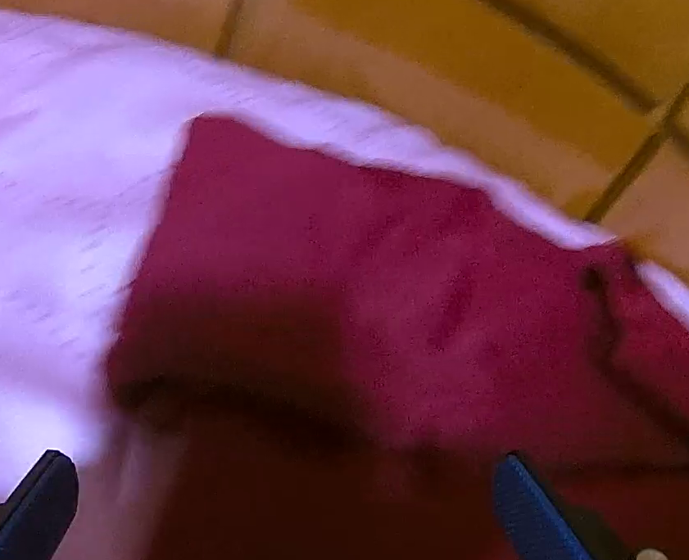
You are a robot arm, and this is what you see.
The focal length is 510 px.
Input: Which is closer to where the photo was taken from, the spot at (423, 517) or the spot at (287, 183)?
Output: the spot at (423, 517)
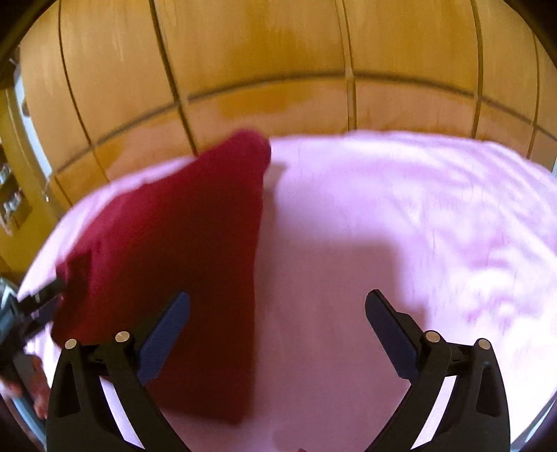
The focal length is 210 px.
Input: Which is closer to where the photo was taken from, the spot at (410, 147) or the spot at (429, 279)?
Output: the spot at (429, 279)
